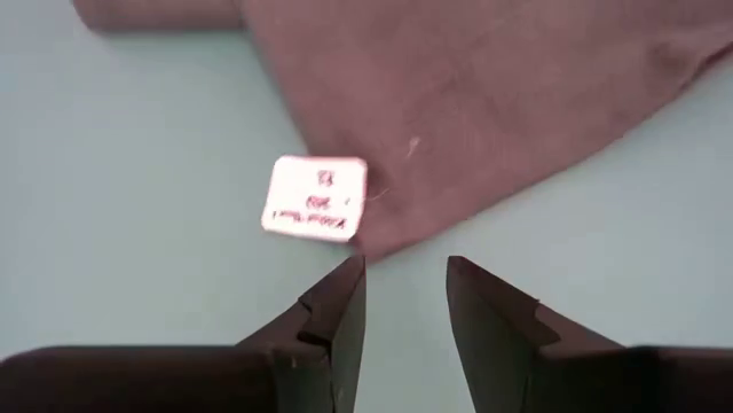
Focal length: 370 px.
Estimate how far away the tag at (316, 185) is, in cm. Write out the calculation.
Real size ≈ 3.9 cm
Endpoints: (309, 237), (320, 157)
Apparent size = sqrt((320 - 309)^2 + (237 - 157)^2) = 81 px
Depth = focal length * real size / apparent size = 370 * 3.9 / 81 = 17.8 cm
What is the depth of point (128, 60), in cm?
22.0
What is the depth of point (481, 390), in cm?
8.1
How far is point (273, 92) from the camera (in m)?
0.203
